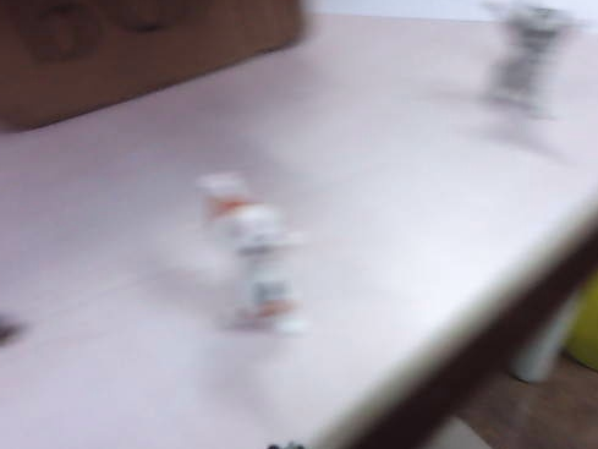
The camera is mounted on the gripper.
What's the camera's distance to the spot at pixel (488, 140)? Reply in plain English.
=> About 10.7 inches.
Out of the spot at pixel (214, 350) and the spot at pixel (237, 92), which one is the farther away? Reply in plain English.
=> It's the spot at pixel (237, 92).
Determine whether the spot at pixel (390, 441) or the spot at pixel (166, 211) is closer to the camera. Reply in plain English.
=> the spot at pixel (390, 441)
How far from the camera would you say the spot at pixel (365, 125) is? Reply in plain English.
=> I'd say 11.3 inches.
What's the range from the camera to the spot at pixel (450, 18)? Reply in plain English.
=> 14.1 inches or so.
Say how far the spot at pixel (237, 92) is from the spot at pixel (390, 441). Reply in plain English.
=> Approximately 8.0 inches.
